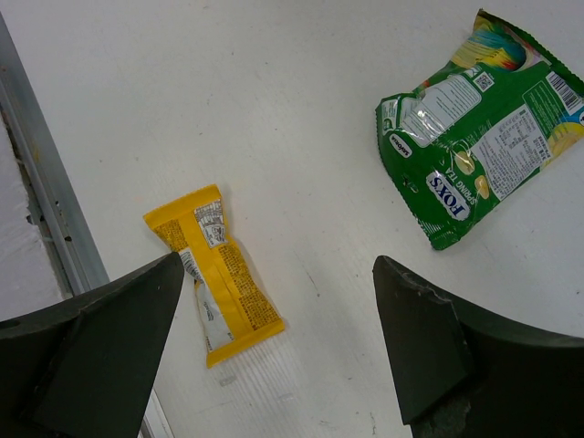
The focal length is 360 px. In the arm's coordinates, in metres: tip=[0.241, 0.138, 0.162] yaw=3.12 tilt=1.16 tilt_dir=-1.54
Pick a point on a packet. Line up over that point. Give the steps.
Packet: at (463, 139)
Where the gripper would land: (304, 292)
Error right in the image ≈ 0.123 m
Error up in the image ≈ 0.110 m
Image right, in the arm's axes = (cos(yaw), sin(yaw)) = (cos(3.12), sin(3.12)) = (-1.000, 0.022)
Image up, in the arm's axes = (-sin(yaw), cos(yaw)) = (-0.022, -1.000)
Move = error right × image right + error up × image up = 0.123 × (-1.000, 0.022) + 0.110 × (-0.022, -1.000) = (-0.125, -0.107) m
New position = tip + move = (0.241, 0.138) + (-0.125, -0.107) = (0.116, 0.031) m
Length of the move = √((-0.125)² + (-0.107)²) = 0.165 m
Lined up to begin with (within 0.02 m)? 0.165 ≥ 0.02, so no
